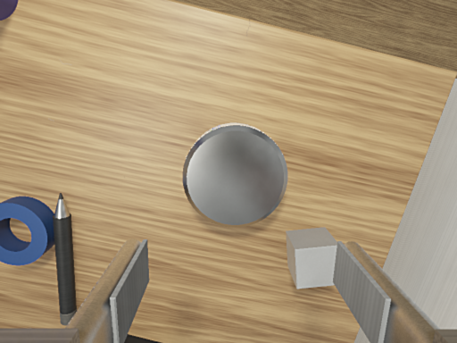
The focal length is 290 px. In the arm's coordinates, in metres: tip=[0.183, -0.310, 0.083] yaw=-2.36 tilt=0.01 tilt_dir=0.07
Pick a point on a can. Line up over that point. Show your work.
Can: at (235, 175)
Going straight down, the gripper lands at: (233, 188)
Offset right in the image ≈ 0.001 m
Offset up in the image ≈ 0.011 m
Image right, in the arm's axes = (cos(yaw), sin(yaw)) = (cos(-2.36), sin(-2.36)) = (-0.710, -0.704)
Image up, in the arm's axes = (-sin(yaw), cos(yaw)) = (0.704, -0.710)
Move = offset right · image right + offset up · image up = 0.001 · (-0.710, -0.704) + 0.011 · (0.704, -0.710) = (0.007, -0.009) m
New position = tip + move = (0.183, -0.310) + (0.007, -0.009) = (0.190, -0.319) m
Length of the move = √(0.007² + (-0.009)²) = 0.011 m
Lined up to begin with (within 0.02 m)? 0.011 < 0.02, so yes
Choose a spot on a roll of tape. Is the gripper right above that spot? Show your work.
Roll of tape: at (37, 224)
Going straight down, the gripper lands at: (233, 188)
Offset right in the image ≈ -0.169 m
Offset up in the image ≈ -0.041 m
Image right, in the arm's axes = (cos(yaw), sin(yaw)) = (cos(-2.36), sin(-2.36)) = (-0.710, -0.704)
Image up, in the arm's axes = (-sin(yaw), cos(yaw)) = (0.704, -0.710)
Move = offset right · image right + offset up · image up = -0.169 · (-0.710, -0.704) + (-0.041) · (0.704, -0.710) = (0.091, 0.148) m
New position = tip + move = (0.183, -0.310) + (0.091, 0.148) = (0.274, -0.162) m
Length of the move = √(0.091² + 0.148²) = 0.174 m
Lined up (within 0.02 m)? 0.174 ≥ 0.02, so no
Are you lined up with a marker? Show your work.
Marker: at (64, 261)
Going straight down, the gripper lands at: (233, 188)
Offset right in the image ≈ -0.152 m
Offset up in the image ≈ -0.079 m
Image right, in the arm's axes = (cos(yaw), sin(yaw)) = (cos(-2.36), sin(-2.36)) = (-0.710, -0.704)
Image up, in the arm's axes = (-sin(yaw), cos(yaw)) = (0.704, -0.710)
Move = offset right · image right + offset up · image up = -0.152 · (-0.710, -0.704) + (-0.079) · (0.704, -0.710) = (0.052, 0.163) m
New position = tip + move = (0.183, -0.310) + (0.052, 0.163) = (0.235, -0.147) m
Length of the move = √(0.052² + 0.163²) = 0.171 m
Lined up (within 0.02 m)? 0.171 ≥ 0.02, so no
